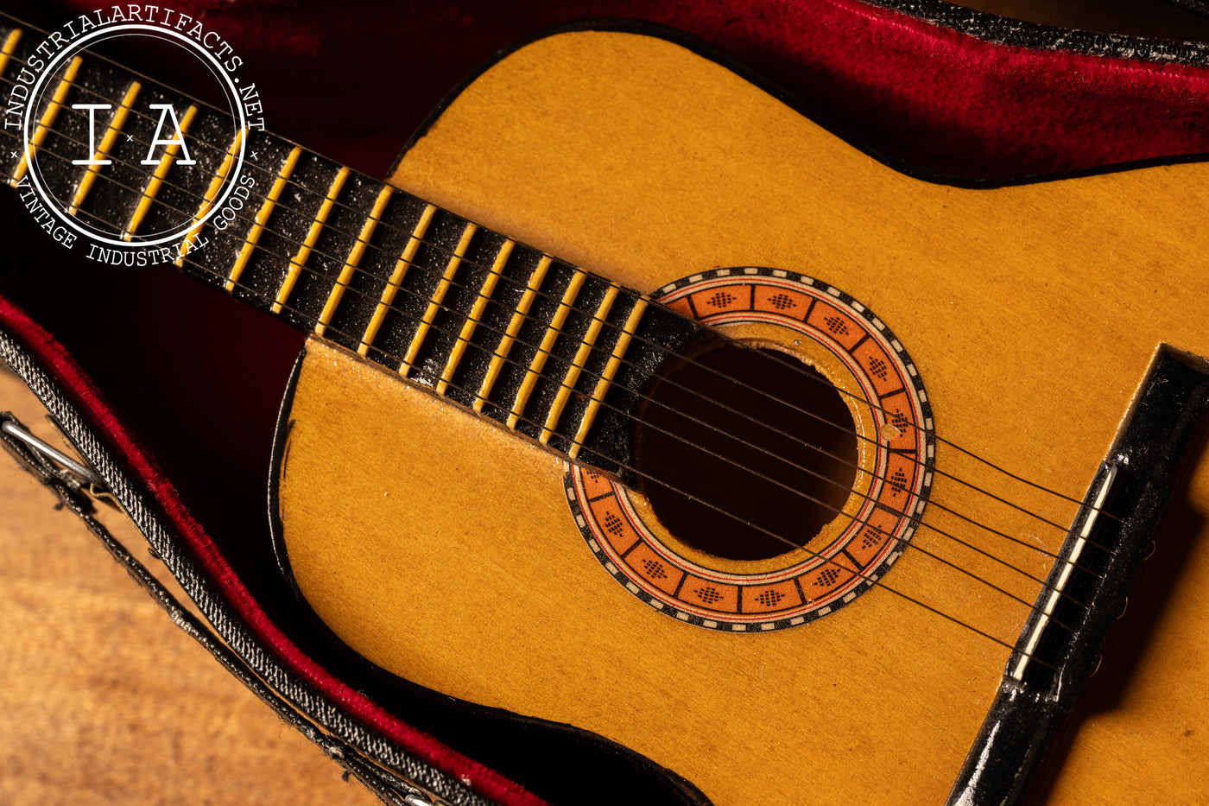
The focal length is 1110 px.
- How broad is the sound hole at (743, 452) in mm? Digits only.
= 22
